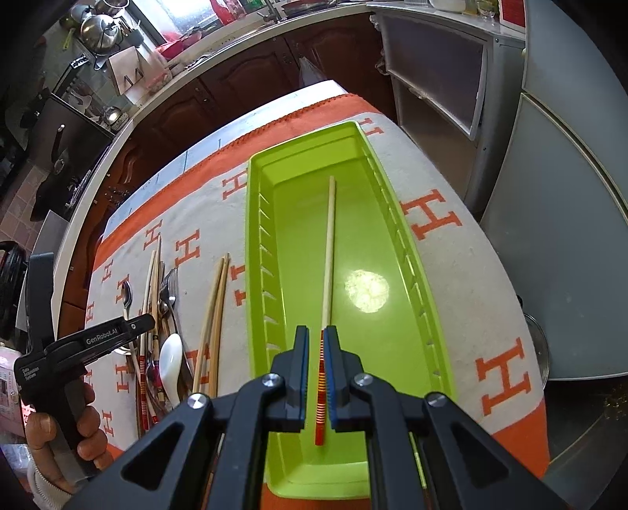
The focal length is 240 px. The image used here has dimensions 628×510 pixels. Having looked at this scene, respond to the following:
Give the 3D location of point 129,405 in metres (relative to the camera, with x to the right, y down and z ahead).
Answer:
(-0.256, 0.187, 0.216)

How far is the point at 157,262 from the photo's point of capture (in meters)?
0.280

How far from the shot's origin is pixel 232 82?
2.265ft

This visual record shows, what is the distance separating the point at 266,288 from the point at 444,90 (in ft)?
2.347

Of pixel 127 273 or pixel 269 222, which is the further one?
pixel 127 273

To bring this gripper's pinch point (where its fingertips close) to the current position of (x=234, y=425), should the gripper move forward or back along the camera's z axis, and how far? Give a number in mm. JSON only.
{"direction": "back", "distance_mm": 74}

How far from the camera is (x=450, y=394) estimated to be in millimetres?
101

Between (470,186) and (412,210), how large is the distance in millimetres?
608

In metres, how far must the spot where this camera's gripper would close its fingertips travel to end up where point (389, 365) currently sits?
0.065

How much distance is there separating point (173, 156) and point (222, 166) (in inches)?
34.48

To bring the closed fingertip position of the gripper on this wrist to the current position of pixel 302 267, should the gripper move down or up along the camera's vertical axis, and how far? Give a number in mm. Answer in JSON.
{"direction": "up", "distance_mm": 39}

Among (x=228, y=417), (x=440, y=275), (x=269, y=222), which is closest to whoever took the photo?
(x=228, y=417)

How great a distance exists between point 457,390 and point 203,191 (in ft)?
1.241

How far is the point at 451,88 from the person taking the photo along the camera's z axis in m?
0.427

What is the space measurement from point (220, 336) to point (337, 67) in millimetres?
1043

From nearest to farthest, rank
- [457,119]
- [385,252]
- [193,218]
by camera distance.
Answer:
[385,252] < [193,218] < [457,119]

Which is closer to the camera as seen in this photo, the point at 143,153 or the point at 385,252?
the point at 385,252

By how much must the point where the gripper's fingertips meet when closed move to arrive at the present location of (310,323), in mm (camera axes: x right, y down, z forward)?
(-5, 5, 56)

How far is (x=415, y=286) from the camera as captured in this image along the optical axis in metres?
0.146

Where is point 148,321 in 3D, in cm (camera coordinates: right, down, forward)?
(-17.9, 5.5, 20.8)

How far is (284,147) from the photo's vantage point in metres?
0.224

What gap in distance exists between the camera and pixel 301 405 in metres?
0.071

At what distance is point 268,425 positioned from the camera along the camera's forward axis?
0.212 ft

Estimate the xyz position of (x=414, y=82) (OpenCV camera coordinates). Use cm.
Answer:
(34.1, -64.5, 58.4)

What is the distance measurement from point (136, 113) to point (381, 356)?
50.07 inches

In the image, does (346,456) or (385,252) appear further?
(385,252)

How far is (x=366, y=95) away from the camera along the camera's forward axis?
85.1cm
